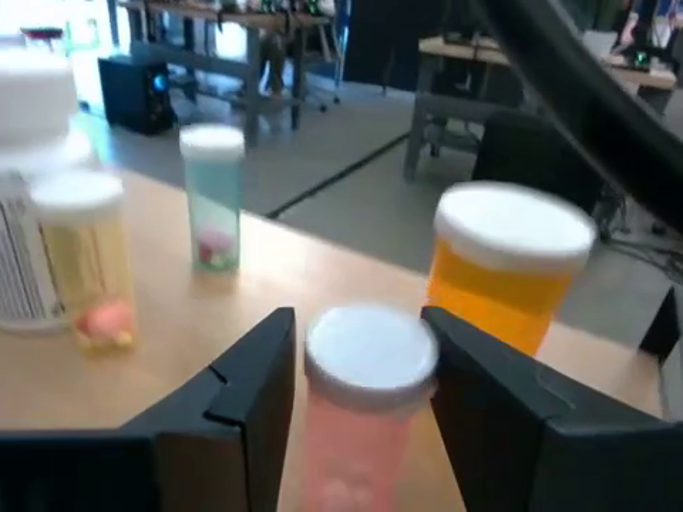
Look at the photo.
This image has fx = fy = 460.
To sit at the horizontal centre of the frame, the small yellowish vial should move right.
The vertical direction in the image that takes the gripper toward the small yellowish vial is up.
